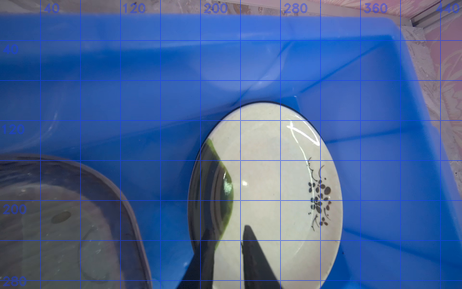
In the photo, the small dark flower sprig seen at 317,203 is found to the right of the gripper.
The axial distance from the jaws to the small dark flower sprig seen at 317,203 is 56 millimeters.
